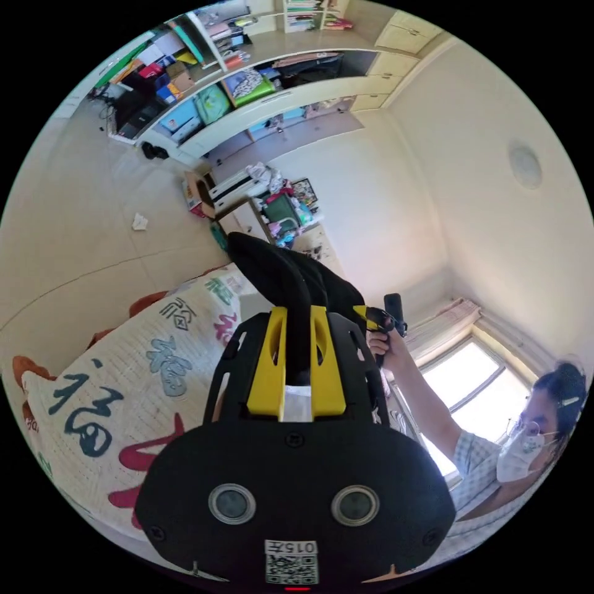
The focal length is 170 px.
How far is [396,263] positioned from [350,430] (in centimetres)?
349.6

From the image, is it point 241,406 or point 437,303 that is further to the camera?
point 437,303

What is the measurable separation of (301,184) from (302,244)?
1.005 meters

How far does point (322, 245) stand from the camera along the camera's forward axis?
281.0cm

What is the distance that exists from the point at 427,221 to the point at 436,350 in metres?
2.462

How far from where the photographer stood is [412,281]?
3.087 m

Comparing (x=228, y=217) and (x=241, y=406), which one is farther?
(x=228, y=217)

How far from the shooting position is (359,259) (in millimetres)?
2943

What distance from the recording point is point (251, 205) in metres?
2.144

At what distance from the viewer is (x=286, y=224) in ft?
7.967

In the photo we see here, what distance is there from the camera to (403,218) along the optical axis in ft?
8.486

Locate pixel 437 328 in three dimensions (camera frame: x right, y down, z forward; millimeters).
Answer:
(2697, 496, 2780)

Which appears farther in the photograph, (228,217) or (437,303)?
(437,303)

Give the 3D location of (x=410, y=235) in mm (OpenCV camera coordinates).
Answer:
(2031, -1258, 2705)

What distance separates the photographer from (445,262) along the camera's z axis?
287.2 centimetres

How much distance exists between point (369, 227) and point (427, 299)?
82.31 inches

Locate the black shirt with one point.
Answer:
(279, 272)

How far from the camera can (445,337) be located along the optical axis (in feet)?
8.532
